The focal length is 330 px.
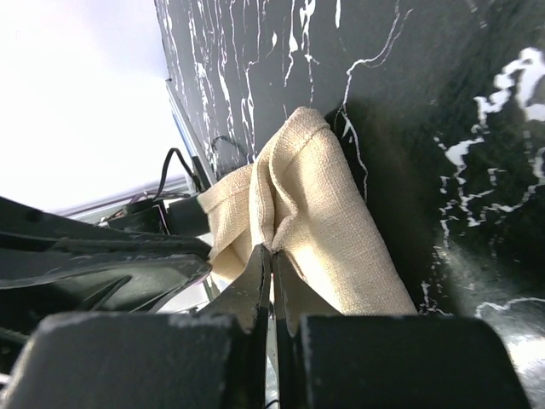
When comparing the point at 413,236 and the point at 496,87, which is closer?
the point at 496,87

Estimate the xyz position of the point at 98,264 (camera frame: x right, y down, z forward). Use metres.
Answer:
(-0.076, 0.024, 0.143)

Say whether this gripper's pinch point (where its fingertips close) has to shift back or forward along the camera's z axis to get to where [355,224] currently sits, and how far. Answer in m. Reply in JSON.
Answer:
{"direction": "back", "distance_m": 0.021}

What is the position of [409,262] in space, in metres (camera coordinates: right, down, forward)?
(0.049, 0.020, 0.123)

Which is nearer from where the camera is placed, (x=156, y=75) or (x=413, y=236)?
(x=413, y=236)

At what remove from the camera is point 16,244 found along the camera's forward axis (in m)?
0.144

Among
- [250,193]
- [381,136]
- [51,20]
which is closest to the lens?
[381,136]

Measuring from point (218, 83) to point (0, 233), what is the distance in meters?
0.208

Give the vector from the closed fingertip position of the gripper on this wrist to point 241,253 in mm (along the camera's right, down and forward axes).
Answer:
(-16, 4, 25)

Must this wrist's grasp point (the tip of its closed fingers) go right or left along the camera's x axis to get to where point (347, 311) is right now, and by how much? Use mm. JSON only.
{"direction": "right", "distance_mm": 30}

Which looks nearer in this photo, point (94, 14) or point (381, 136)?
point (381, 136)

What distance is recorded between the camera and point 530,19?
6.5 centimetres

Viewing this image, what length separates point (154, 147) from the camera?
0.784 meters

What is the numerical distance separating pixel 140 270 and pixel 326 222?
8.4cm

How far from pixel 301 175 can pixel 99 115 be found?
2.168 feet

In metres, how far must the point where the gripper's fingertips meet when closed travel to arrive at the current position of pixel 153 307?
0.070

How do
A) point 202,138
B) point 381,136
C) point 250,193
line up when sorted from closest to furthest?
point 381,136
point 250,193
point 202,138

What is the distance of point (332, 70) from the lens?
131 mm

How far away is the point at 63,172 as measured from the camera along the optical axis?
72.7 cm

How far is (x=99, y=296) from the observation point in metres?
0.156

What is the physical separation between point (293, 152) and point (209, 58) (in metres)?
0.204

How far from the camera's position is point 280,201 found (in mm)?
147

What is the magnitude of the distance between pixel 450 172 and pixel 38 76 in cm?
68.6

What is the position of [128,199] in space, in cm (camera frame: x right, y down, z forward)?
(-37.4, -2.1, 84.0)

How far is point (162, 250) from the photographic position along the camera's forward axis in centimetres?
15.3

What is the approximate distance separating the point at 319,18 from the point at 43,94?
2.110 ft

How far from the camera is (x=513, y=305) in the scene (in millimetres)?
87
